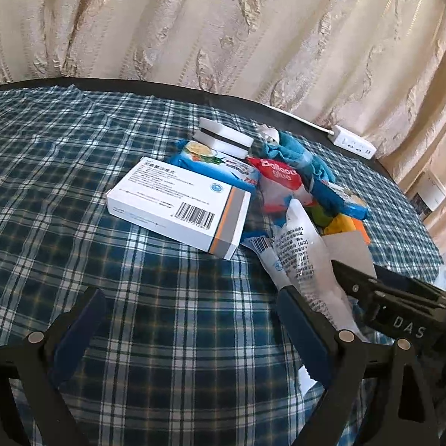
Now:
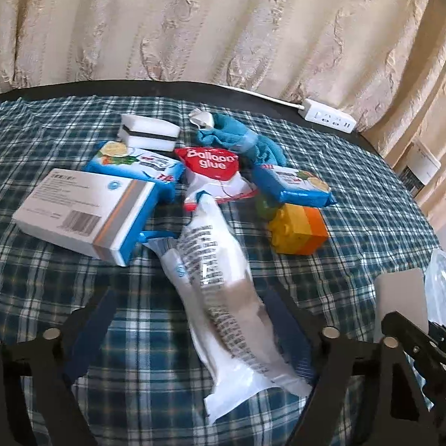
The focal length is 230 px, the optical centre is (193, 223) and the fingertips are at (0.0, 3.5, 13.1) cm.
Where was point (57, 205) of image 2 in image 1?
[164, 195]
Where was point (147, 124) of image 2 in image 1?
[229, 131]
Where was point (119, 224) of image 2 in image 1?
[233, 222]
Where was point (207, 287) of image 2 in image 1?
[301, 277]
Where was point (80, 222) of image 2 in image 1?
[195, 215]
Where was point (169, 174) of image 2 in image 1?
[252, 179]
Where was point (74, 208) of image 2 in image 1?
[185, 201]
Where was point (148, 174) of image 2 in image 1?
[236, 176]
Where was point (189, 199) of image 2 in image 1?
[267, 203]
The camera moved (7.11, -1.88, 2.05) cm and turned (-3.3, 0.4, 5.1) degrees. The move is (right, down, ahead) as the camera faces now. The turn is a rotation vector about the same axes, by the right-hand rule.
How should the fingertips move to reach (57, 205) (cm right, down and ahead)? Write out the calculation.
Same point in image 1: (164, 195)
Lens distortion: too large to triangulate
Estimated depth ≈ 14.9 cm
Right of the camera ≈ -10.1 cm
Down from the camera ≈ -1.3 cm
From the fingertips = (right, down, depth) - fingertips = (-10.1, -1.3, 14.9) - (0.0, 3.5, 13.1) = (-10.1, -4.8, 1.8) cm
Between the fingers? no
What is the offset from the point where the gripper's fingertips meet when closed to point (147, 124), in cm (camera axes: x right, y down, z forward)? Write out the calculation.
Same point in image 1: (229, 131)
Lens distortion: too large to triangulate
Estimated depth ≈ 20.0 cm
Right of the camera ≈ -4.3 cm
Down from the camera ≈ -9.4 cm
From the fingertips = (right, down, depth) - fingertips = (-4.3, -9.4, 20.0) - (0.0, 3.5, 13.1) = (-4.3, -12.9, 6.9) cm
Between the fingers? no
